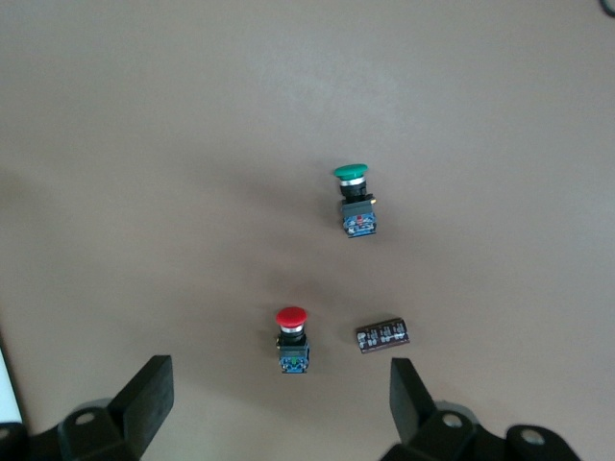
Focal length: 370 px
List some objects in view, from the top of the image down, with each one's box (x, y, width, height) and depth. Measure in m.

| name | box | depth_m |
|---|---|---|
| green push button | [333, 164, 35, 17] | 0.403 |
| red push button | [276, 306, 32, 22] | 0.454 |
| black rectangular module | [357, 318, 52, 35] | 0.454 |

